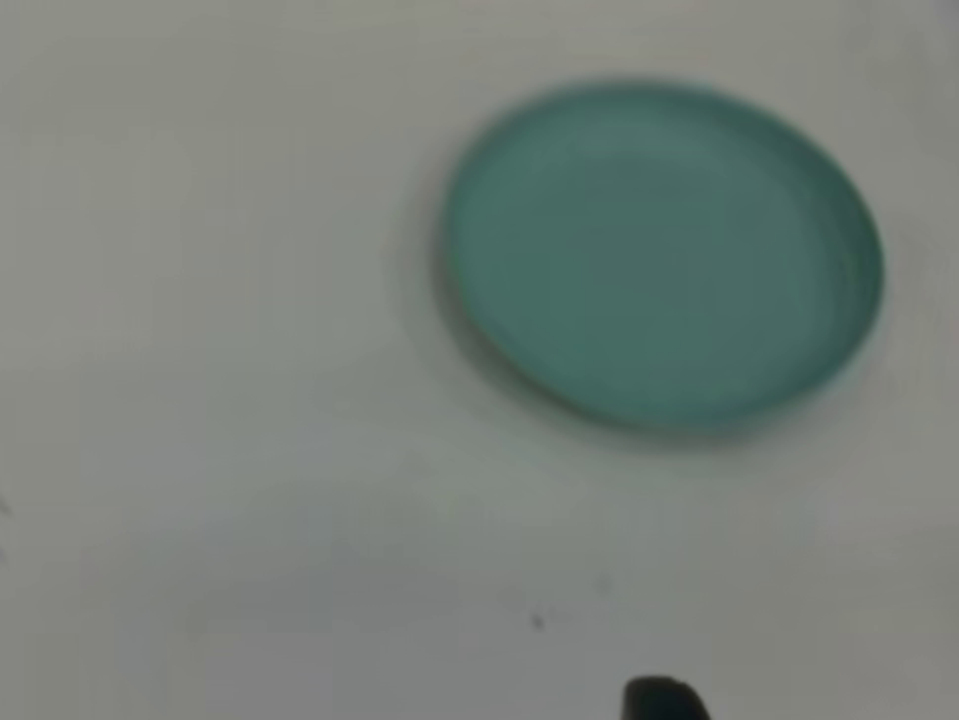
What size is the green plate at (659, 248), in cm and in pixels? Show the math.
Physical size ≈ 19.3 cm
Edge pixels: (443, 256), (880, 256)
Size in the image = 880 - 443 = 437 px
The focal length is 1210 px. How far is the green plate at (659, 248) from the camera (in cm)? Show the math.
Depth = focal length × physical size / size in the image = 1210 × 19.3 / 437 = 53.4 cm
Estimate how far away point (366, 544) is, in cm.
46.9
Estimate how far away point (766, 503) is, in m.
0.49
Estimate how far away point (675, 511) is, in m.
0.49
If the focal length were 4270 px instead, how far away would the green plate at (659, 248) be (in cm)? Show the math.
Depth = focal length × physical size / size in the image = 4270 × 19.3 / 437 = 188.6 cm
